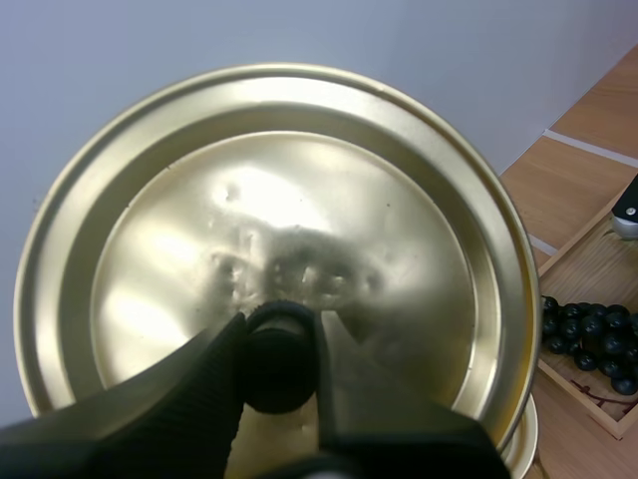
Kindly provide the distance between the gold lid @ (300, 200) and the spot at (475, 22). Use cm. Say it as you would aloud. thirty-eight centimetres
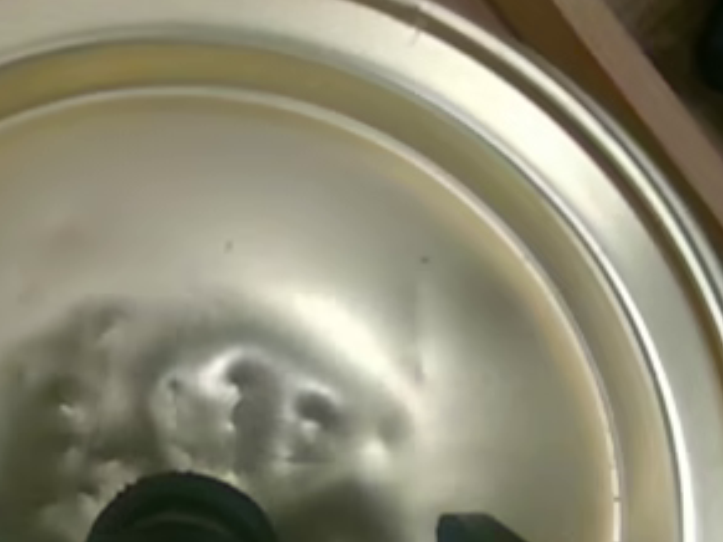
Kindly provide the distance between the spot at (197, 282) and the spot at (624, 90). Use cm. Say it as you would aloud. ten centimetres
